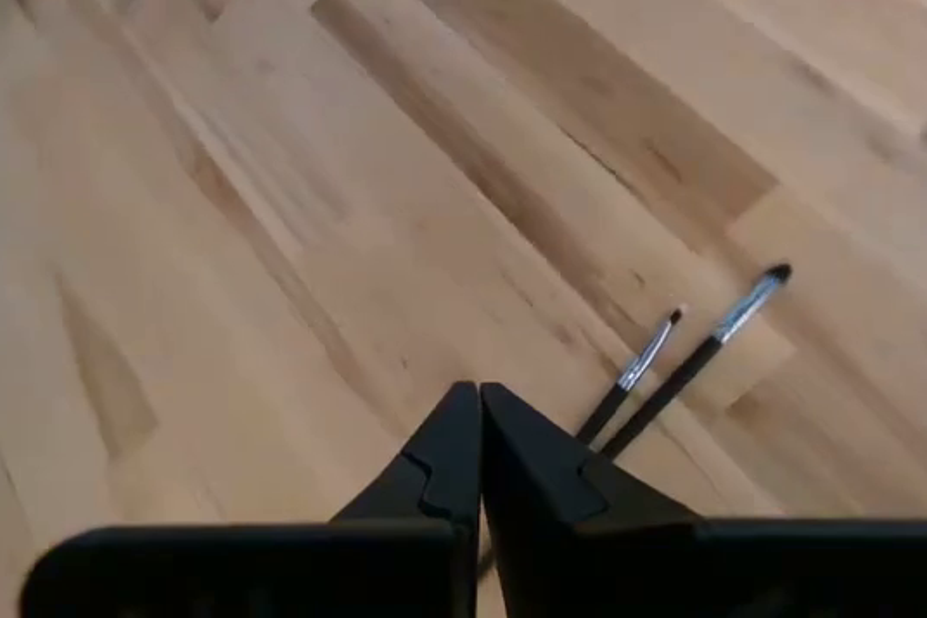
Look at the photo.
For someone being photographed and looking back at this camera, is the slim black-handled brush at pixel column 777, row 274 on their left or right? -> Left.
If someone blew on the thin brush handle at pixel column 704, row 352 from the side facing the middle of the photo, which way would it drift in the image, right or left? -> Right.
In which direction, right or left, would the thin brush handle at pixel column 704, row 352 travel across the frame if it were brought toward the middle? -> Left.
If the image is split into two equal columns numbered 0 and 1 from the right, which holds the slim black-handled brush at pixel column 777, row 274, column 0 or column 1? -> Column 0.
